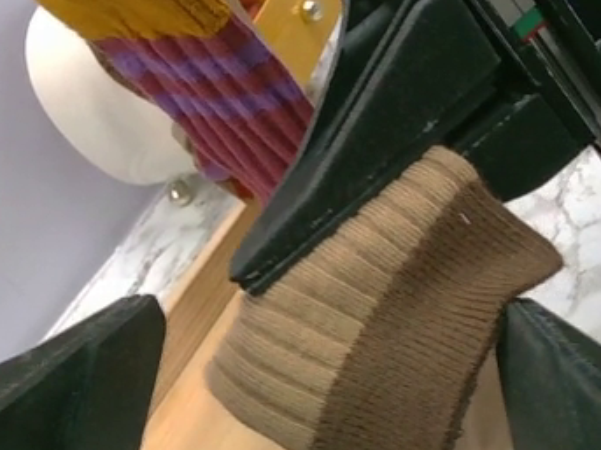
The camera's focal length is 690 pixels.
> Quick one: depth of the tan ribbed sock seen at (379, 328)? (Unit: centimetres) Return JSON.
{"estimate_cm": 14.5}
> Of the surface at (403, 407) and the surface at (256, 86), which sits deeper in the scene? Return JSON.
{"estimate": "surface at (256, 86)"}
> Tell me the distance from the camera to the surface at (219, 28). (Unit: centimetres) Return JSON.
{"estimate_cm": 20.5}
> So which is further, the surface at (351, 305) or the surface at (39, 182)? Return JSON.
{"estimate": "surface at (39, 182)"}
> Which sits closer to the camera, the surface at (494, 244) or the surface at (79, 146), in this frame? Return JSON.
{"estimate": "surface at (494, 244)"}
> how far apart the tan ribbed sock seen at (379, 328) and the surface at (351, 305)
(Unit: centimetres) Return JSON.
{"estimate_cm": 0.8}
